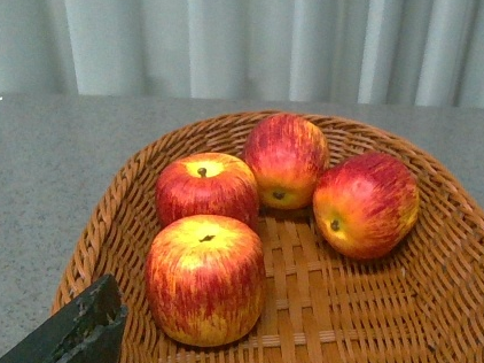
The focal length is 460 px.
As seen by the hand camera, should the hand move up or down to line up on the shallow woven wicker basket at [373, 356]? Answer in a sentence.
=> The answer is down.
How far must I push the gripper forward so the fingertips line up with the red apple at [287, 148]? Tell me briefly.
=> Approx. 233 mm.
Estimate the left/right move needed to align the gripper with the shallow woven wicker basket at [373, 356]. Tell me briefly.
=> Maybe 53 mm to the right.
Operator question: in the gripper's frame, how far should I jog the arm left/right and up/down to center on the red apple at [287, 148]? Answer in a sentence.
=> It's 10 mm to the right and 79 mm down in the gripper's frame.
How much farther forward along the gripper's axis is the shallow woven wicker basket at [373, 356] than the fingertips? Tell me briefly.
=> About 96 mm, forward only.
